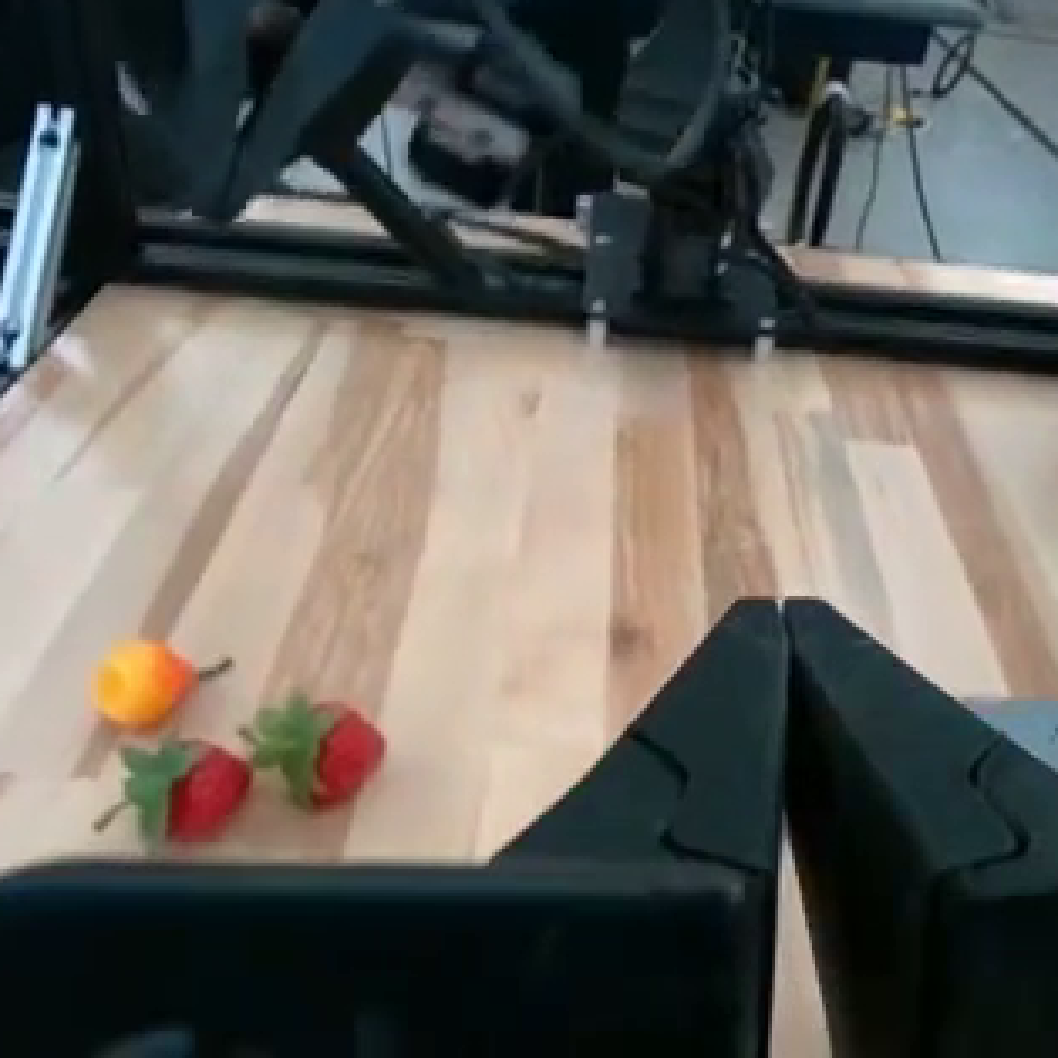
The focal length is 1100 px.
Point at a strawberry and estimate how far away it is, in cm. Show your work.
Pixel: (315, 739)
Endpoints: (273, 709), (360, 788)
Span in pixels = √((360 - 273)² + (788 - 709)²) = 118 px
Physical span ≈ 4.2 cm
Distance from the camera = focal length × physical span / span in pixels = 1100 × 4.2 / 118 = 39.2 cm
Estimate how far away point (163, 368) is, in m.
0.61
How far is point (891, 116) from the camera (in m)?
4.15
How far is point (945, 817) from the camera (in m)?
0.06
